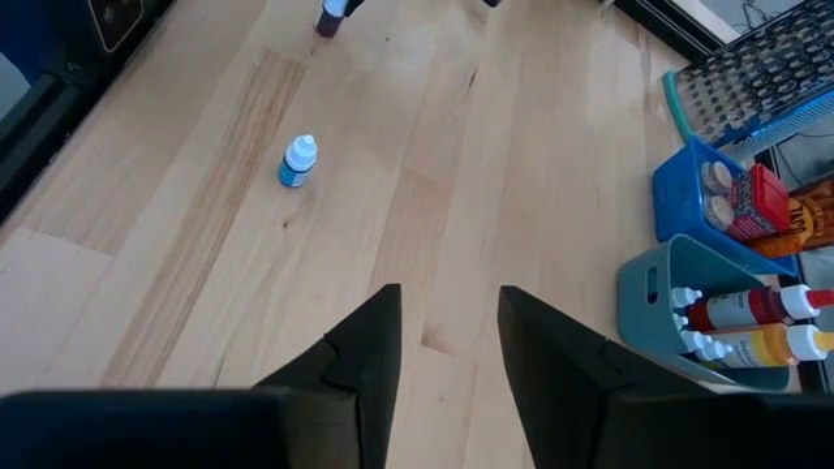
To narrow the gap between the white cap @ <302, 150> and the bottle @ <765, 305> by nudging only the bottle @ <765, 305>, which side of the bottle @ <765, 305> do you touch, left or right, in the camera's view?
Answer: Right
Suppose I mirror this picture across its horizontal axis. Would the bottle @ <765, 305> then appear on the left or right?
Answer: Right
